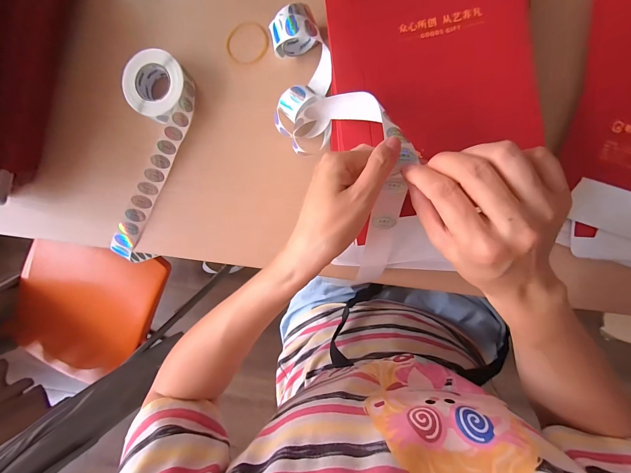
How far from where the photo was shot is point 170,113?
0.33 meters

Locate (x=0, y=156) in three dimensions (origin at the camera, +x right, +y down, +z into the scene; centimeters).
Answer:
(-36.7, -9.3, 33.1)

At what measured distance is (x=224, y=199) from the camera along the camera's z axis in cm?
40.0

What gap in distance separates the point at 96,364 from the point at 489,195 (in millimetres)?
1027

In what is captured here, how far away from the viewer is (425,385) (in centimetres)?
30.0

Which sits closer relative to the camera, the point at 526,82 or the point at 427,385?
the point at 526,82

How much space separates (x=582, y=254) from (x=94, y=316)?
1.08 metres

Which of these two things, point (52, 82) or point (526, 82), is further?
point (52, 82)

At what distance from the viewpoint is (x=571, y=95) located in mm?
298

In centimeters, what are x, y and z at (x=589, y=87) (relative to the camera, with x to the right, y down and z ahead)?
(28.3, -15.4, 29.3)

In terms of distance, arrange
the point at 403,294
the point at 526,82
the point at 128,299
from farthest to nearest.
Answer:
the point at 128,299 → the point at 403,294 → the point at 526,82

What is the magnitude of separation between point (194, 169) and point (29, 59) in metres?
0.21

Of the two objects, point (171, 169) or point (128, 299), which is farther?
point (128, 299)

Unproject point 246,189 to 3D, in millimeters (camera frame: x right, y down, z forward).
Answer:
(-97, -66, 402)

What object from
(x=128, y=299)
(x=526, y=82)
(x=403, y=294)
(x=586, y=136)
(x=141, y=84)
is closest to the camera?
(x=526, y=82)

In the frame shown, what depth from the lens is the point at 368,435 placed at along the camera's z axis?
8.73 inches

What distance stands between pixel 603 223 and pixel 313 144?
0.32m

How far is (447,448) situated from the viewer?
21.3 cm

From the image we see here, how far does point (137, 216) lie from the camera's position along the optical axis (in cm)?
36.6

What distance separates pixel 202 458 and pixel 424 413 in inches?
7.43

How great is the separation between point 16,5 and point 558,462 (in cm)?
66.5

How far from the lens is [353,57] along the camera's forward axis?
28.1 cm

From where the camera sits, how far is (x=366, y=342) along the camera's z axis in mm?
398
